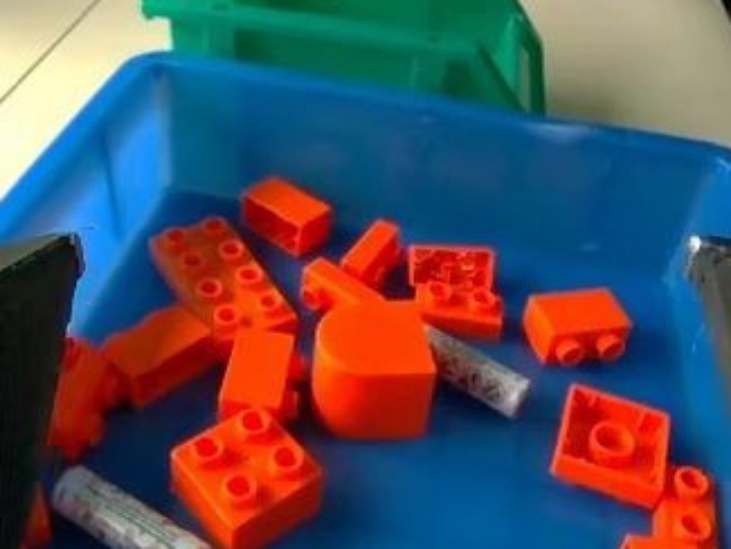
delta depth the spot at [331, 5] vs the batteries at [131, 529]? Roughly is fine.
217 millimeters
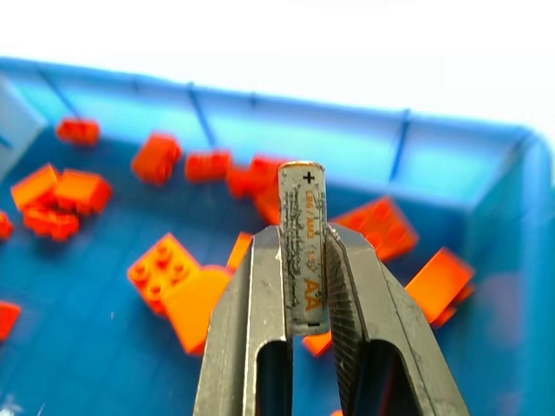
delta depth the spot at [441, 286] vs the battery at [303, 247]? Roughly is fine.
61 millimeters
